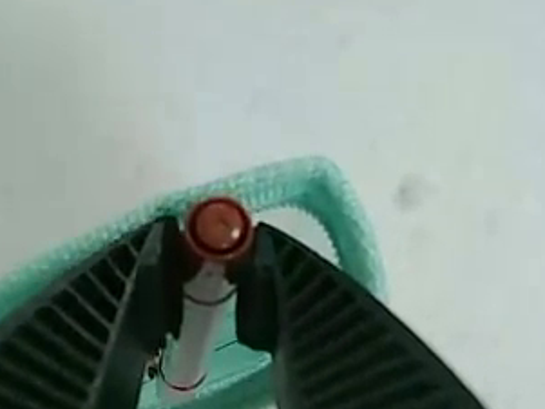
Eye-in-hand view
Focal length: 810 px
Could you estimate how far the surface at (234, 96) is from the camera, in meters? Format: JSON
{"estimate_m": 0.34}
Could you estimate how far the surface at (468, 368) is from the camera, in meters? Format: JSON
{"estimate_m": 0.33}
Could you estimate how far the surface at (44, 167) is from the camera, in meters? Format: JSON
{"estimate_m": 0.33}
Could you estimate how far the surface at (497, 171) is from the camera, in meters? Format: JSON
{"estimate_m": 0.34}
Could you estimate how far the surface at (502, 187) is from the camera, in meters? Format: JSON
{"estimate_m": 0.34}
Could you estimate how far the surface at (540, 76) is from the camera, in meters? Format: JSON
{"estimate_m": 0.35}
